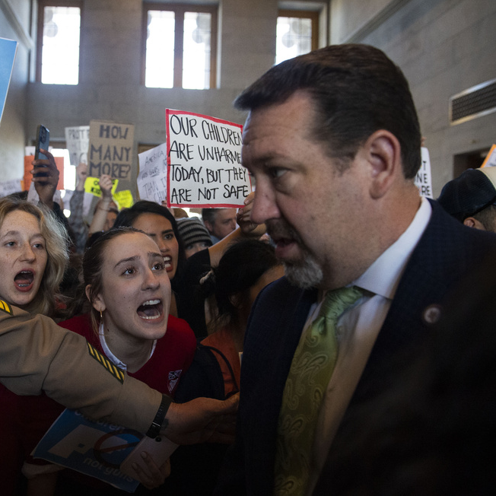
Query: What is the distance between the man in dark suit at pixel <328, 247> and the white dress shirt collar at pixel <395, 257>, measured point to point?
(A) 6.4 cm (B) 3.1 cm
Result: A
Query: Between the green paisley necktie at pixel <307, 394> and the spot at <10, 284>, what's the distance?
(A) 337.4 cm (B) 197.3 cm (C) 115.4 cm (D) 67.5 cm
Result: D
Query: Please determine how far apart the spot at <220, 169> and the spot at <303, 149> are.
(A) 120.8 cm (B) 26.8 cm (C) 56.9 cm (D) 12.6 cm
Result: A
Query: What depth would a depth sensor at the camera report for the spot at <303, 149>?
(A) 196.3 cm (B) 112.7 cm (C) 64.7 cm
Result: C
Query: Depth check: which is nearer the camera, the man in dark suit at pixel <328, 247> or the spot at <97, 278>?
(A) the spot at <97, 278> (B) the man in dark suit at pixel <328, 247>
Result: B
Query: Distance from camera: which is greater, the spot at <10, 284> or the green paisley necktie at pixel <307, 394>?
(A) the green paisley necktie at pixel <307, 394> (B) the spot at <10, 284>
Result: B
Query: I'd like the distance from the camera to the white dress shirt collar.
(A) 20.9 cm (B) 112.2 cm (C) 64.0 cm (D) 36.5 cm
Result: C
Query: what is distance of the spot at <220, 169> to the camera
(A) 185.0 cm (B) 102.4 cm
Result: A
